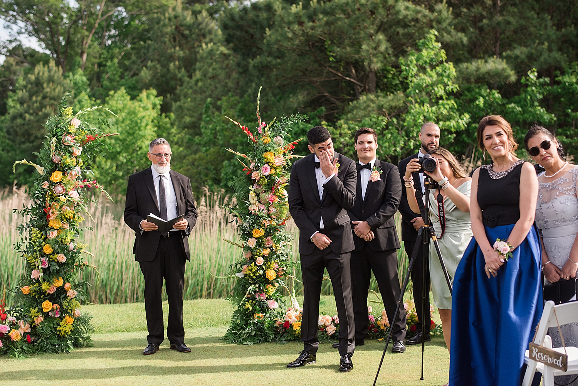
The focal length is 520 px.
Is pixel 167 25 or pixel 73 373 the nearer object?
pixel 73 373

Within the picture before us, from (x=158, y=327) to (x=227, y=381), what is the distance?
1193 millimetres

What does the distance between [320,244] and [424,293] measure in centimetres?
97

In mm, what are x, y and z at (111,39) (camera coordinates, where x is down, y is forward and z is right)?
(-9366, 31875, -10834)

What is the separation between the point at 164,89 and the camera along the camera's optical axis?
94.1ft

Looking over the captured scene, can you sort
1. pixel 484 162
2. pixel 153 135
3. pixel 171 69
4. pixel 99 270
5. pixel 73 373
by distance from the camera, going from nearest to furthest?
pixel 73 373 → pixel 99 270 → pixel 484 162 → pixel 153 135 → pixel 171 69

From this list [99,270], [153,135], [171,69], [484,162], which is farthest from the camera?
[171,69]

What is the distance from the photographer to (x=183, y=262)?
5273 mm

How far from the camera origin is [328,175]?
4.36m

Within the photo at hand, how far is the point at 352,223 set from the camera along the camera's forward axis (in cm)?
515

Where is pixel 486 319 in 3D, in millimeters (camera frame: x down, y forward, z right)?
(842, 3486, 1318)

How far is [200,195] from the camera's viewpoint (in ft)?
56.2

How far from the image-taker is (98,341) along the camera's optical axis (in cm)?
570

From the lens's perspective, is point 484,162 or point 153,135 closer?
point 484,162

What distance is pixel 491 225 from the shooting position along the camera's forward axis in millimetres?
3562

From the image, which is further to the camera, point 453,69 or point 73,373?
point 453,69

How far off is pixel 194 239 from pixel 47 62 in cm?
2599

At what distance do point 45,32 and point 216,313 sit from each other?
27496mm

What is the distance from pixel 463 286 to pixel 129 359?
3163 mm

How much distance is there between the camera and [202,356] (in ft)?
16.5

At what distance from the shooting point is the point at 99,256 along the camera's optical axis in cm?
802

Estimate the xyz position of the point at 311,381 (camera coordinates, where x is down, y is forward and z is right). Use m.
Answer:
(1.51, 4.20, 0.18)

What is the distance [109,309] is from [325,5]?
960 centimetres
